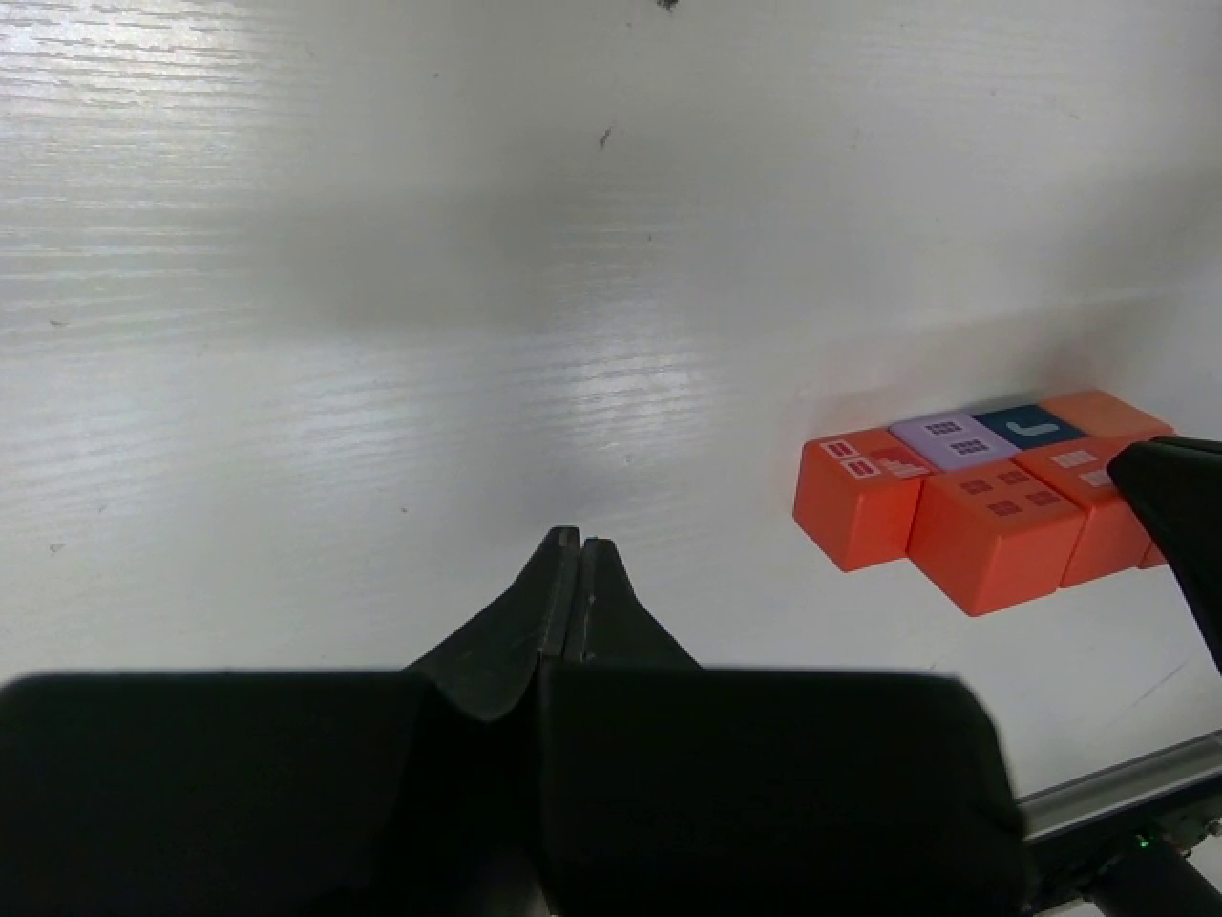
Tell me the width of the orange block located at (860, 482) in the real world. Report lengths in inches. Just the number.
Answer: 1.4
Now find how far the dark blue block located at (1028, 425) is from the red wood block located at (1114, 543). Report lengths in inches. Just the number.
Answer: 1.9
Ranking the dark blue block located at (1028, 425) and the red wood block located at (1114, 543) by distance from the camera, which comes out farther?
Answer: dark blue block
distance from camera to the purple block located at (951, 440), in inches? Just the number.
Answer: 9.0
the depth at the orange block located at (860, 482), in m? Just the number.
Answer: 0.212
